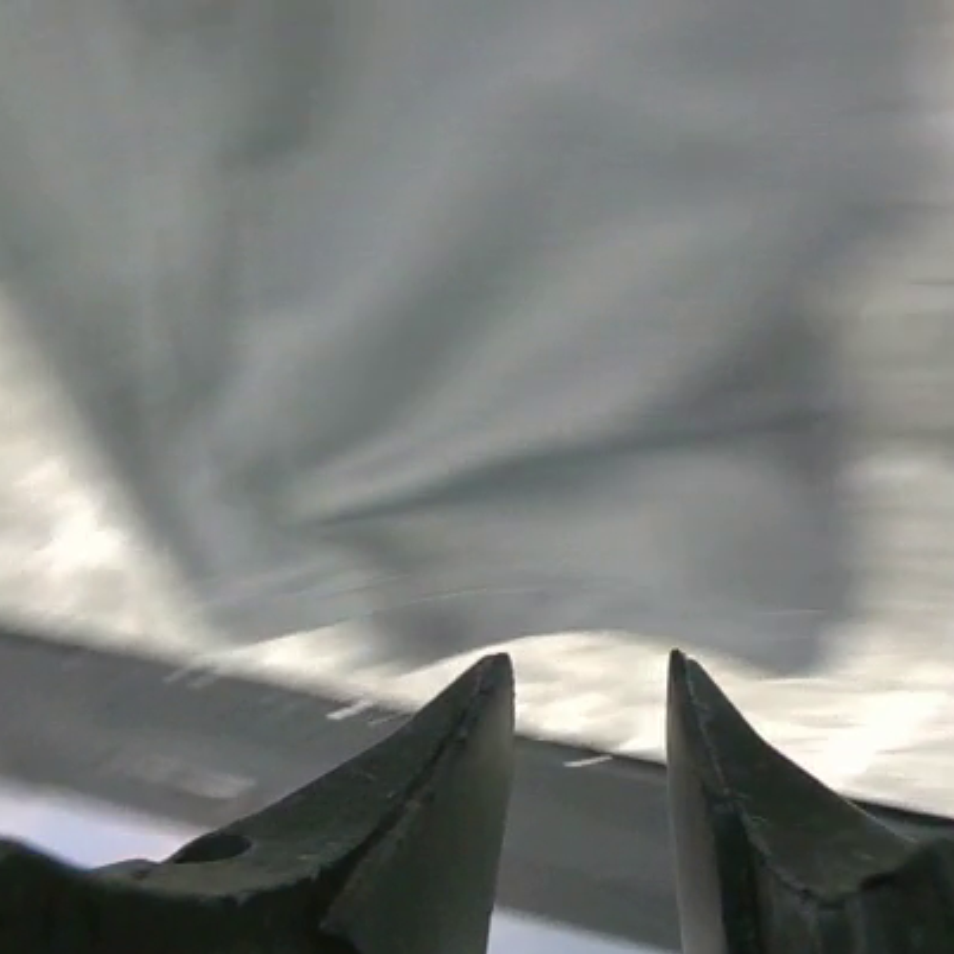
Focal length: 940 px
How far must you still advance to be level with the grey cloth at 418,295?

Something like 7.0cm.

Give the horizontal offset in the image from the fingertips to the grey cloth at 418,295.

3.3cm left, approximately.

